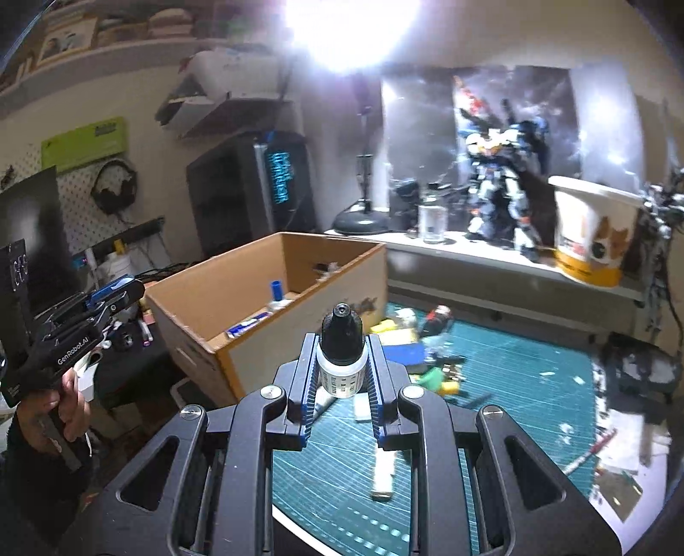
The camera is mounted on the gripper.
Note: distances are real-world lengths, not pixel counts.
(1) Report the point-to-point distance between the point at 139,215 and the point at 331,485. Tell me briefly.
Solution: Straight line: 105.2 cm.
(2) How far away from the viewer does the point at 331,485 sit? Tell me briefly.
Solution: 21.6 cm, roughly.
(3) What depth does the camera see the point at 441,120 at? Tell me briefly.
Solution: Roughly 46.8 cm from the viewpoint.
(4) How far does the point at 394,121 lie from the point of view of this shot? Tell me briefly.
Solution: Roughly 47.3 cm.
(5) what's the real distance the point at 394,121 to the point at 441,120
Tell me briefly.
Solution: It comes to 10.7 cm.
